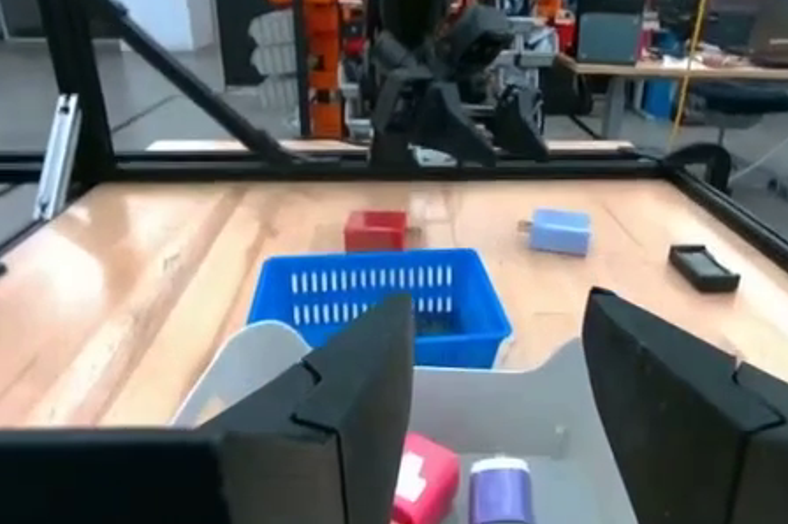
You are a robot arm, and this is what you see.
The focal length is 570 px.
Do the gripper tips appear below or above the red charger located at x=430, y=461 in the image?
Above.
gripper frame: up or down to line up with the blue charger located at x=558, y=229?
Down.
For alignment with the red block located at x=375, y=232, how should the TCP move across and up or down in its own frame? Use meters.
0.072 m left, 0.139 m down.
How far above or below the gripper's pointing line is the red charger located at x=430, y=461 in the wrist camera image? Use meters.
0.145 m down.
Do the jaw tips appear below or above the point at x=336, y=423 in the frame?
Above.
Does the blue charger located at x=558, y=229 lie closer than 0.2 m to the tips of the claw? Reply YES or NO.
NO.
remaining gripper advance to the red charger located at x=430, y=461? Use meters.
0.112 m.
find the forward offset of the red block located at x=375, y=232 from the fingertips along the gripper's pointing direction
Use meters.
0.379 m.
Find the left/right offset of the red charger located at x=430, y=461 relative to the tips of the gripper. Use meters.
0.017 m left.
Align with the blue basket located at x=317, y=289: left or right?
Left.
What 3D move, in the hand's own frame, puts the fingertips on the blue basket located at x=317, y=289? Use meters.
0.099 m left, 0.134 m down, 0.262 m forward.
